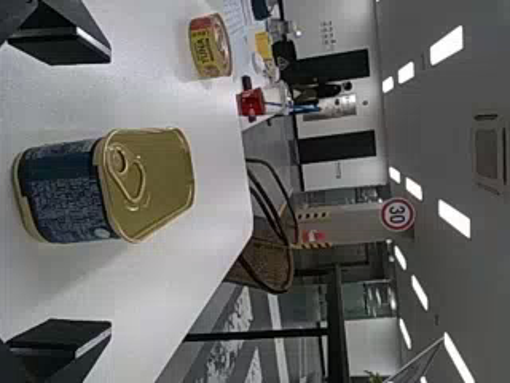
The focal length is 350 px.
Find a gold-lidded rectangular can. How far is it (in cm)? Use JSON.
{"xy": [147, 187], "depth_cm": 19.3}
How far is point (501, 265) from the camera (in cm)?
381.2
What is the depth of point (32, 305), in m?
0.163
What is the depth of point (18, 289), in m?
0.157
